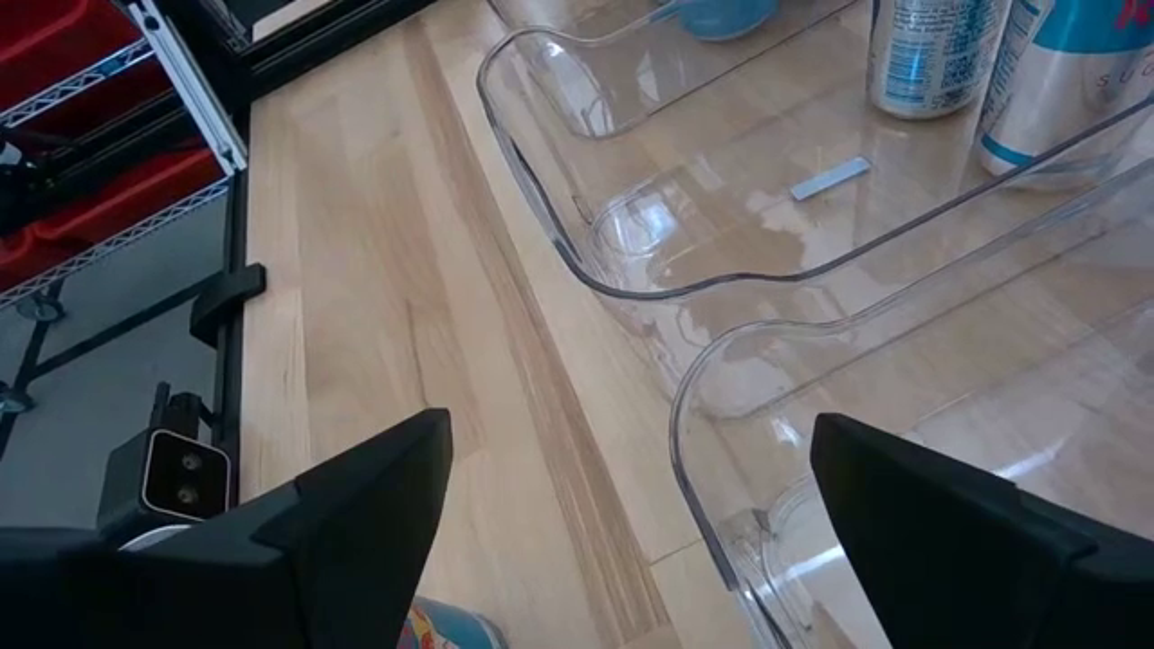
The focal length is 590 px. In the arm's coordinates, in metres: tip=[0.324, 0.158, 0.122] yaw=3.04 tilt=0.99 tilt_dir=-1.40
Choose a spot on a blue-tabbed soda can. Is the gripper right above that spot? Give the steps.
Blue-tabbed soda can: pixel (1071, 78)
Where the gripper would land: (746, 561)
Error right in the image ~ 0.142 m
Error up in the image ~ 0.142 m
Image right, in the arm's axes = (cos(yaw), sin(yaw)) = (cos(3.04), sin(3.04)) = (-0.995, 0.101)
Image up, in the arm's axes = (-sin(yaw), cos(yaw)) = (-0.101, -0.995)
Move = error right * image right + error up * image up = 0.142 * (-0.995, 0.101) + 0.142 * (-0.101, -0.995) = (-0.156, -0.127) m
Goal = tip + move = (0.324, 0.158) + (-0.156, -0.127) = (0.168, 0.031) m
Distance to move = sqrt((-0.156)**2 + (-0.127)**2) = 0.201 m
Lined up (within 0.02 m)? 0.201 >= 0.02, so no
